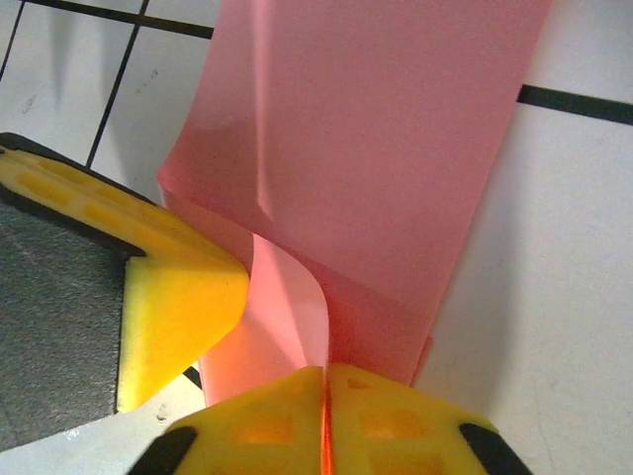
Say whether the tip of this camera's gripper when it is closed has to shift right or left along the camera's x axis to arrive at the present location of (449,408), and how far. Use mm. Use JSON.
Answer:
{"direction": "right", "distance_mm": 21}

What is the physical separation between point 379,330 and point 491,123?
0.172 feet

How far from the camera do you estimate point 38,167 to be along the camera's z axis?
0.09 meters

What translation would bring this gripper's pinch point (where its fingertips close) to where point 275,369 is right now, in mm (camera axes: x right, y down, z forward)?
(-13, -1, 10)

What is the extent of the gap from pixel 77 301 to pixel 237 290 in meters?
0.04

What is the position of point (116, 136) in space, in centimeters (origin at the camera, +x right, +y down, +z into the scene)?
(-7.6, -4.0, 14.8)

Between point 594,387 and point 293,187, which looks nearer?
point 594,387

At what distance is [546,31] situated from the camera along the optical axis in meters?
0.08

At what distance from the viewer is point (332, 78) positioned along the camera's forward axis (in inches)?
4.12

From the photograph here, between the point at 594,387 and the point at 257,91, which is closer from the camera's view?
the point at 594,387

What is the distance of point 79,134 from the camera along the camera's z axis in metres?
0.16

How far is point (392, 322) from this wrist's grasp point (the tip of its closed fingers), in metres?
0.02

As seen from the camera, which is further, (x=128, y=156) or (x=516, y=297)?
(x=128, y=156)

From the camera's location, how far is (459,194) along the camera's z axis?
86 mm

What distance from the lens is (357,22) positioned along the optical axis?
103 millimetres

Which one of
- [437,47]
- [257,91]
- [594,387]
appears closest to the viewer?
[594,387]

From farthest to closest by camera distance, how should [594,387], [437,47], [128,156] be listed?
[128,156]
[437,47]
[594,387]

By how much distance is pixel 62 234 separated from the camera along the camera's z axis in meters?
0.07

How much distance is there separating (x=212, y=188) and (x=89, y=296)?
0.06 meters

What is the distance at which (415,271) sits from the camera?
0.09 meters

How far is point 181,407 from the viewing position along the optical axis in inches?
4.64

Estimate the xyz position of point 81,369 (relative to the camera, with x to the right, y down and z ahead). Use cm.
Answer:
(-4.5, 2.5, 7.5)

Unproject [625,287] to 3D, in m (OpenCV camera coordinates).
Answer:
(0.056, 0.008, 0.070)

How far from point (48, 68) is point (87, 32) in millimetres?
30

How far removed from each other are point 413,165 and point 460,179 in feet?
0.04

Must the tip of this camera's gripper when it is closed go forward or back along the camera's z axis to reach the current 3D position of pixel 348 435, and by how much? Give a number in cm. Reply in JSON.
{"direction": "back", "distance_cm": 3.2}
